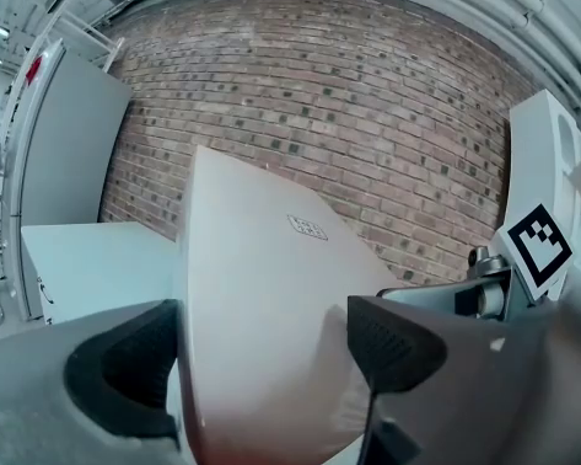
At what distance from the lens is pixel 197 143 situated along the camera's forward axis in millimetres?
743

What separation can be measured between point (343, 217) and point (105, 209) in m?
1.399

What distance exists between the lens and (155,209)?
80.1cm

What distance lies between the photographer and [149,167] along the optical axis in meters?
0.779

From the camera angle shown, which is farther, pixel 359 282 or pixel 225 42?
pixel 225 42

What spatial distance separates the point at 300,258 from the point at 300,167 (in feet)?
2.182

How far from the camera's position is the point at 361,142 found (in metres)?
0.689

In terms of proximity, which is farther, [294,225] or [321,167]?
[321,167]

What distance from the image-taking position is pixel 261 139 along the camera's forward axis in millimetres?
719

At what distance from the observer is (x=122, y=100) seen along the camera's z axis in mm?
636

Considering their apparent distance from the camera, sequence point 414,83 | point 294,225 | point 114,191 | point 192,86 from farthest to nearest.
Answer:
point 114,191 > point 192,86 > point 414,83 > point 294,225

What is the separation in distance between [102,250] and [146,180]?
49.7cm

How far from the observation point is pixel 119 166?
2.613 feet

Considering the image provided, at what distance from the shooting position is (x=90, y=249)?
0.423 meters

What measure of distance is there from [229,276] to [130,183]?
1165 mm

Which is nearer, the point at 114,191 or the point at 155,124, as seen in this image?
the point at 155,124

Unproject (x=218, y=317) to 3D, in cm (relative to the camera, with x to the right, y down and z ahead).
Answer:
(-3.0, 3.8, 7.3)

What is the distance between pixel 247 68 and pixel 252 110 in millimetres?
251

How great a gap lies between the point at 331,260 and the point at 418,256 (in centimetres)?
78.3

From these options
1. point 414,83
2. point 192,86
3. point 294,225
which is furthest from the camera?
point 192,86

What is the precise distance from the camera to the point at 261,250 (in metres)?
0.105

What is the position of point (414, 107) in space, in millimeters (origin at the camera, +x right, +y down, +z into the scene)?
(566, -523, 647)

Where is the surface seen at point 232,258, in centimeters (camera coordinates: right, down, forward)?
(-3.0, 1.4, 9.4)
